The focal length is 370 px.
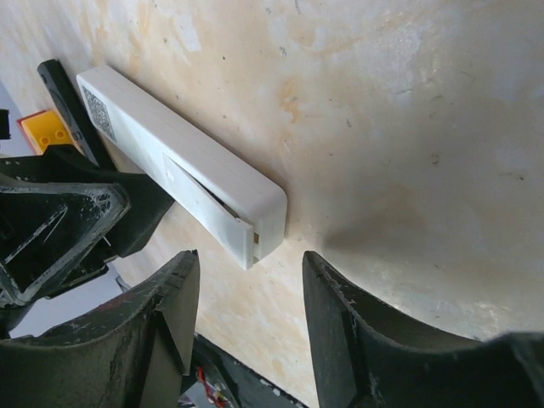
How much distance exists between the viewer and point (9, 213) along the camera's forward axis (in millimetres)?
202

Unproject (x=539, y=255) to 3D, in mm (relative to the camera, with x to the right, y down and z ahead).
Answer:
(63, 12, 88)

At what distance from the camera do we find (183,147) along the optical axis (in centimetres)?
16.0

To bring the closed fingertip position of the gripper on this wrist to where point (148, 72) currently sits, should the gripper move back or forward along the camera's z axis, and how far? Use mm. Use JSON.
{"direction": "forward", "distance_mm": 35}

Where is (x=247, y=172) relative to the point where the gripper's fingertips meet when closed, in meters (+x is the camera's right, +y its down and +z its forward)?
(-0.001, -0.034, 0.001)

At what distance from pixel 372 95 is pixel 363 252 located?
0.06 m

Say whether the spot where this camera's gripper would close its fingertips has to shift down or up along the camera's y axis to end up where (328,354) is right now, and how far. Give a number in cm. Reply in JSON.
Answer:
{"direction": "down", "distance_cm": 1.8}

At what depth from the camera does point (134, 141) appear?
18.5cm

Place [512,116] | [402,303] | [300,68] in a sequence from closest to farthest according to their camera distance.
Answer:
[512,116] → [300,68] → [402,303]

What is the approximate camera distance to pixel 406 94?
0.300 ft

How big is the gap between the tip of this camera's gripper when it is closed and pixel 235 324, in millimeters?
162

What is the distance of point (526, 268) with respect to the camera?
0.09 meters

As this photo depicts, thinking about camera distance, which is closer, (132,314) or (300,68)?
(132,314)

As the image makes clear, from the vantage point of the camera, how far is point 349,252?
0.457 ft

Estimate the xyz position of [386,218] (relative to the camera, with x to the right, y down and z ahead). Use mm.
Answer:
(36, 4, 117)

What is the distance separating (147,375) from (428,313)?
0.09 metres

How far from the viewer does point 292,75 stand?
115 millimetres

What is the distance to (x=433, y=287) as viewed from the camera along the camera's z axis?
0.385 ft

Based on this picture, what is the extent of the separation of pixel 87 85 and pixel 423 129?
176 millimetres

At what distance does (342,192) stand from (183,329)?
68 millimetres

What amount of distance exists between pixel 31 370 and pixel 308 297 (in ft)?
0.33

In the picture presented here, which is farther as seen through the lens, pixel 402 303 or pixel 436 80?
pixel 402 303

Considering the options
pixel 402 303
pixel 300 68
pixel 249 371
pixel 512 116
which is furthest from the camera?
pixel 249 371

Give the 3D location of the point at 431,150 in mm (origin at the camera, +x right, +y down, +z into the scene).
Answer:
(40, -13, 94)

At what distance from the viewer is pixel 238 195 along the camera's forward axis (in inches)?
5.58

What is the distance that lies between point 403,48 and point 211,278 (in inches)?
8.86

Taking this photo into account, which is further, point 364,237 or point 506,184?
point 364,237
